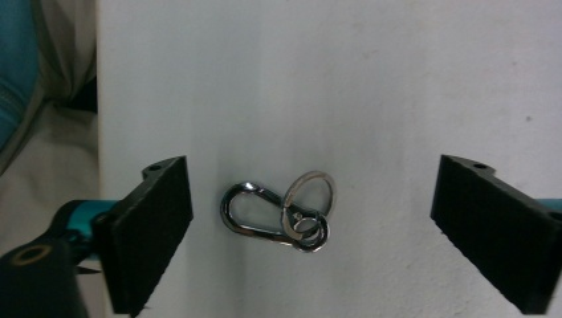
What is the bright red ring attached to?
The ring is silver, not red; it's linked to a metal clip.
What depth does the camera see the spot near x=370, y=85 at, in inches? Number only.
5.3
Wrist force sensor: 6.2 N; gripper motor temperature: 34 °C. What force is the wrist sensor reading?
The wrist force sensor reads 6.2 N.
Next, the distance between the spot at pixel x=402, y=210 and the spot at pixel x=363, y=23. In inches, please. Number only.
3.5
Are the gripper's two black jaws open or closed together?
The jaws are open, with a gap between them.
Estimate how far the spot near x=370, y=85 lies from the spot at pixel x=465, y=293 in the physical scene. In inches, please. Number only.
4.3
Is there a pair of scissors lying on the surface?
No, there are no scissors.
